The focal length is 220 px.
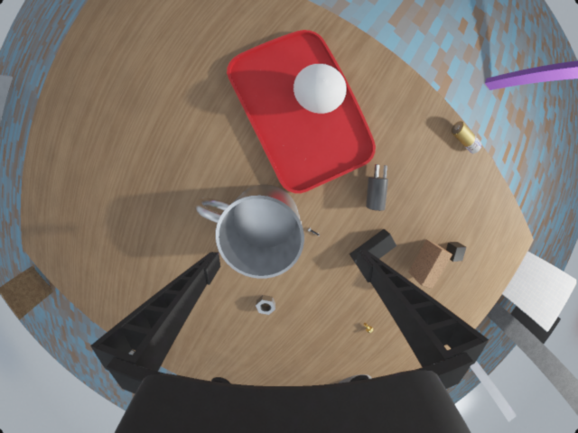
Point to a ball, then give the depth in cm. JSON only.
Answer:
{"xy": [320, 88], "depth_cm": 19.0}

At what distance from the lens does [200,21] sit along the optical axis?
205 mm

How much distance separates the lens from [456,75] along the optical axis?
2.946 feet

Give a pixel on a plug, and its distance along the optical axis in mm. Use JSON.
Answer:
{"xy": [377, 190], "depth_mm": 252}

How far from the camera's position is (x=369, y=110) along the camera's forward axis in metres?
0.250

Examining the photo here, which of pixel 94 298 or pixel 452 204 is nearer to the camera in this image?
pixel 452 204

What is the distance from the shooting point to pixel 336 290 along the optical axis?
0.319 metres

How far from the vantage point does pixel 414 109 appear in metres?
0.249

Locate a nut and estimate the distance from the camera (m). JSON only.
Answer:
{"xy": [265, 308], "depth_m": 0.317}

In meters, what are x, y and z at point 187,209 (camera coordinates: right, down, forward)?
(-0.136, -0.009, 0.277)

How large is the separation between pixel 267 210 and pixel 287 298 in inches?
5.45

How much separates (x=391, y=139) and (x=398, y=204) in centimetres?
9.0

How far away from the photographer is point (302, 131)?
0.830 ft

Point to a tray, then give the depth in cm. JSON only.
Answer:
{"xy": [292, 128], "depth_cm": 25.2}

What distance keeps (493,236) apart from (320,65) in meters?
0.439

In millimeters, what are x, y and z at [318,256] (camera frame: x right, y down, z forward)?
(40, 55, 301)

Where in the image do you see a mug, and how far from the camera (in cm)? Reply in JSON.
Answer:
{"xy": [257, 231], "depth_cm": 28.4}

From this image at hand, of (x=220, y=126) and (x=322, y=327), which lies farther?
(x=322, y=327)

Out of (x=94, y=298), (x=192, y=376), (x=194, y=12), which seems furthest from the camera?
(x=192, y=376)

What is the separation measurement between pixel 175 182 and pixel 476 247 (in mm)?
515

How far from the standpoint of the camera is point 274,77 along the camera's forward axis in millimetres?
233

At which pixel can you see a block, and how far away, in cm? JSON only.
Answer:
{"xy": [377, 245], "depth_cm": 27.5}

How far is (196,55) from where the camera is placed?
0.725 feet
